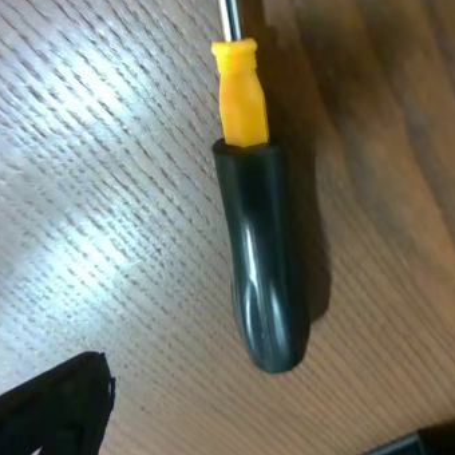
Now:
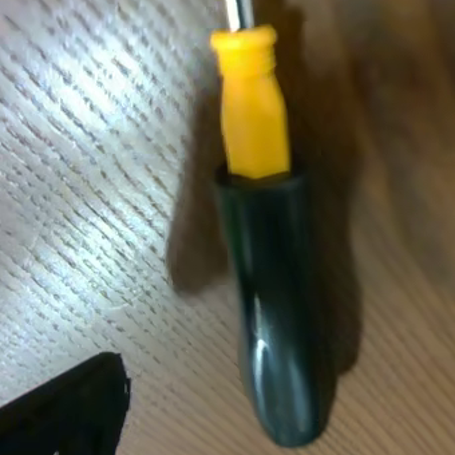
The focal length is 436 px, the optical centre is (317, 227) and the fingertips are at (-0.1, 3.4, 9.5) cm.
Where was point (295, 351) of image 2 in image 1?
[276, 282]
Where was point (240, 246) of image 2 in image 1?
[232, 201]
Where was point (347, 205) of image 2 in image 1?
[314, 175]
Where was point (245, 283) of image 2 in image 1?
[237, 229]
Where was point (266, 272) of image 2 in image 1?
[254, 219]
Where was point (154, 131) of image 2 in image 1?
[166, 117]
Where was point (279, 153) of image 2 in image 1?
[260, 129]
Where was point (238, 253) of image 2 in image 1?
[231, 207]
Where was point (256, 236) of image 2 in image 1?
[244, 190]
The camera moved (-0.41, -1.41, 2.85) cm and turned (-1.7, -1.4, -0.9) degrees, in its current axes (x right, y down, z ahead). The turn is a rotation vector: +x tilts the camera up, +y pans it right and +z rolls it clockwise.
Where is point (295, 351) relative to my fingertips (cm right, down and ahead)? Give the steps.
Same point in image 1: (276, 282)
Lens distortion: small
Corrected for the turn = (276, 282) rotated by (1.7, 1.4, 0.9) degrees = (286, 268)
Shift in y = 268 - 351 = -83 px
Pixels from centre = 268 - 227 = 41 px
Depth = (focal length · move down - pixels from centre · move ahead) / shift = (436 · (-1.41) - 41 · 2.85) / (-83) = (-614.76 - 116.85) / (-83) = -731.61 / (-83) = 8.8 cm
Right of the camera = (x - centre x) · depth / focal length = (295 - 317) · 8.8 / 436 = -0.4 cm
Down from the camera = (y - centre y) · depth / focal length = (351 - 227) · 8.8 / 436 = 2.5 cm
From the fingertips = (right, down, depth) - fingertips = (-0.4, 2.5, 8.8) - (-0.1, 3.4, 9.5) = (-0.3, -0.9, -0.7) cm
Between the fingers? maybe
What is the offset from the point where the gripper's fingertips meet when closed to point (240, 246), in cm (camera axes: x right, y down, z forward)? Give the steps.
Same point in image 1: (232, 201)
Lens distortion: small
Corrected for the turn = (232, 201) rotated by (1.7, 1.4, 0.9) degrees = (243, 187)
Shift in y = 187 - 246 = -59 px
Pixels from centre = 187 - 227 = -40 px
Depth = (focal length · move down - pixels from centre · move ahead) / shift = (436 · (-1.41) - (-40) · 2.85) / (-59) = (-614.76 - (-114)) / (-59) = -500.76 / (-59) = 8.5 cm
Right of the camera = (x - centre x) · depth / focal length = (240 - 317) · 8.5 / 436 = -1.5 cm
Down from the camera = (y - centre y) · depth / focal length = (246 - 227) · 8.5 / 436 = 0.4 cm
From the fingertips = (right, down, depth) - fingertips = (-1.5, 0.4, 8.5) - (-0.1, 3.4, 9.5) = (-1.4, -3.0, -1.0) cm
Between the fingers? no
